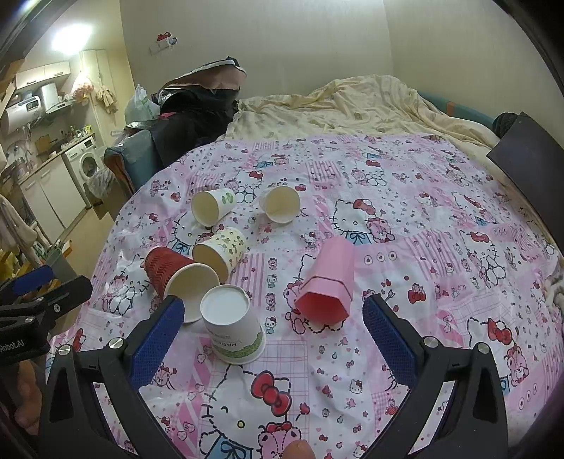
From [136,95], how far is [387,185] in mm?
1268

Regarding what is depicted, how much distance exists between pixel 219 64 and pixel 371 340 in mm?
1274

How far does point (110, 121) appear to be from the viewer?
208.1 centimetres

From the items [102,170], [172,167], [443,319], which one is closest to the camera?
[443,319]

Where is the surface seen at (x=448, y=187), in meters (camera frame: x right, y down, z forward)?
(0.464, -0.124, 0.424)

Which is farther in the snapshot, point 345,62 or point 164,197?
point 345,62

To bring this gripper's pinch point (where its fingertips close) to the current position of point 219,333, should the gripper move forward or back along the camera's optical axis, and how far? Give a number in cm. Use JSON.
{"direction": "forward", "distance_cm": 6.3}

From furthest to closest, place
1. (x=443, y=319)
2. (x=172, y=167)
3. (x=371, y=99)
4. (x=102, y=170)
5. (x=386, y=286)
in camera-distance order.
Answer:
(x=371, y=99) → (x=102, y=170) → (x=172, y=167) → (x=386, y=286) → (x=443, y=319)

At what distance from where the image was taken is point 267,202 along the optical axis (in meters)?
0.385

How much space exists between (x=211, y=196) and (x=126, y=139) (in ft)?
1.313

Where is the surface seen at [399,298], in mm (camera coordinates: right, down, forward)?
(179, 90, 260)

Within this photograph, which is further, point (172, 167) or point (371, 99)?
point (371, 99)

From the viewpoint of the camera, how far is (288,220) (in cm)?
40.8

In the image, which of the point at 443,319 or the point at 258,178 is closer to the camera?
the point at 443,319

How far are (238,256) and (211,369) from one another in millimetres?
174

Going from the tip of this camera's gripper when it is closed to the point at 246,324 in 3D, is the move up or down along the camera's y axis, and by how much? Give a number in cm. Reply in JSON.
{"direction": "down", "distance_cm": 5.1}

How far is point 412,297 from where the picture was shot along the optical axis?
252mm

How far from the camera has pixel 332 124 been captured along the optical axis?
93.7cm

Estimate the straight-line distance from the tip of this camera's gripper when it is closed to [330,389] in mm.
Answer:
159

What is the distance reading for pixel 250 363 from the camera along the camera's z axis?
0.229 m

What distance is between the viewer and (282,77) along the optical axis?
1.292 m

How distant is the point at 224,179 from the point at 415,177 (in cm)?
52.0

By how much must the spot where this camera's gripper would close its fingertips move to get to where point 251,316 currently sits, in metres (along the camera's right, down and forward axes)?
(-0.023, 0.045, 0.078)

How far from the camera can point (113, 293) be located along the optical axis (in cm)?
30.6

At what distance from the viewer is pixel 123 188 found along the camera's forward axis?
51.8 centimetres

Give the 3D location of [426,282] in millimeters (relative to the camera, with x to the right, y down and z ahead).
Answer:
(228, 71, 258)

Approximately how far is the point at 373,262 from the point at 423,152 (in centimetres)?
56.7
